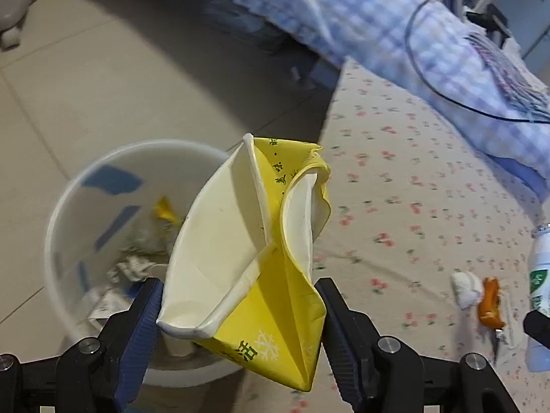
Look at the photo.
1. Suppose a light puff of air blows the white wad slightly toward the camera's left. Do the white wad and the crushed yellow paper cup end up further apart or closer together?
closer together
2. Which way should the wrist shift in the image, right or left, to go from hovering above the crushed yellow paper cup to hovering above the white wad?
right
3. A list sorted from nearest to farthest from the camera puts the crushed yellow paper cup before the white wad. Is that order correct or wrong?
correct
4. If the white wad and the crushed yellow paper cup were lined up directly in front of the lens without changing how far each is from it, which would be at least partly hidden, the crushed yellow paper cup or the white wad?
the white wad
